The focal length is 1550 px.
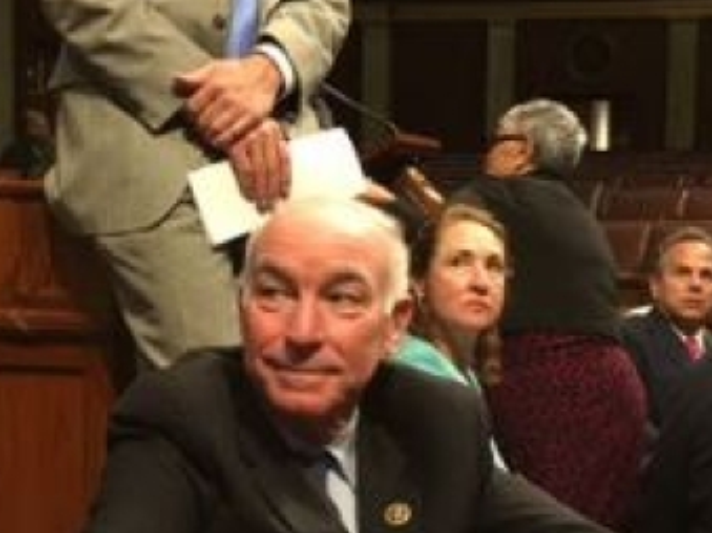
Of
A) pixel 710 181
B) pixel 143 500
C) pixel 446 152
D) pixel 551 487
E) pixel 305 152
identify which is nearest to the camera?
pixel 143 500

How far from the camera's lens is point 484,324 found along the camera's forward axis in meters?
2.43

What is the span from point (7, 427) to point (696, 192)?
4.84m

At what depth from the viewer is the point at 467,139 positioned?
12.3 metres

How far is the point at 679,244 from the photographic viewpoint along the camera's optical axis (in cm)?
343

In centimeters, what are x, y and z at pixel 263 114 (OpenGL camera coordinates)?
(-10, 17, -175)

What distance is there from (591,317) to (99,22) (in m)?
1.26

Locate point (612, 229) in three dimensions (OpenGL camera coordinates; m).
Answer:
(0.94, 0.13, -5.68)

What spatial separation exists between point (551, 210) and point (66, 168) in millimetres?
1143

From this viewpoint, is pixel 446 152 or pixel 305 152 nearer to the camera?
pixel 305 152

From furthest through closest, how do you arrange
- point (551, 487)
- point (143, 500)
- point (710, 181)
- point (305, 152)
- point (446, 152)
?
point (446, 152) → point (710, 181) → point (551, 487) → point (305, 152) → point (143, 500)

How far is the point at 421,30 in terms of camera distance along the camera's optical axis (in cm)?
1222

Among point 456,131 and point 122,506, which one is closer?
point 122,506

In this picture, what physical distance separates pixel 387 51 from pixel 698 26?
2.42 meters

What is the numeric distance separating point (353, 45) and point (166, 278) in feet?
35.4

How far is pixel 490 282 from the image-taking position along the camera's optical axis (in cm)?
241

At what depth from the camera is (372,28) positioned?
1227 centimetres

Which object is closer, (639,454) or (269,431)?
(269,431)

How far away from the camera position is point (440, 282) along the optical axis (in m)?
2.40

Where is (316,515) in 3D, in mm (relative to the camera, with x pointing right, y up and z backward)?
(-35, -216, -1338)

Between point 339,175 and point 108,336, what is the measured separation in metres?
0.58

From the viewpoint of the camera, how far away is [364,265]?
1.38 m

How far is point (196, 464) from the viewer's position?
1.34m
